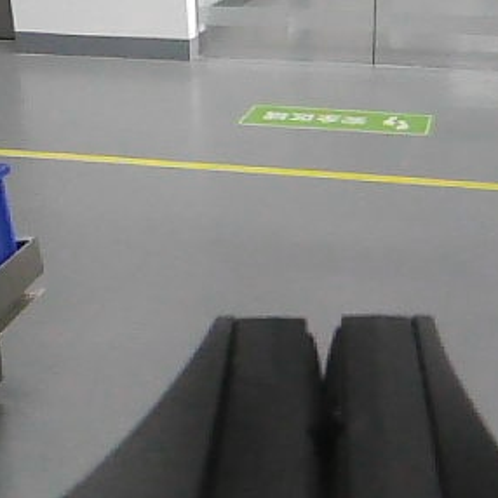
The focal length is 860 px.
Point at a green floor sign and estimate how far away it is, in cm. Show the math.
Location: (263, 114)
Edge pixels: (246, 114), (431, 125)
Size in pixels = √((431 − 246)² + (125 − 114)²) = 185 px
Actual size ≈ 71.0 cm
Distance from the camera = focal length × actual size ÷ size in pixels = 860 × 71.0 ÷ 185 = 330.1 cm
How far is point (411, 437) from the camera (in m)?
0.094
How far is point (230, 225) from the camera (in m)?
2.372
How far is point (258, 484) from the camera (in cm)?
8.9
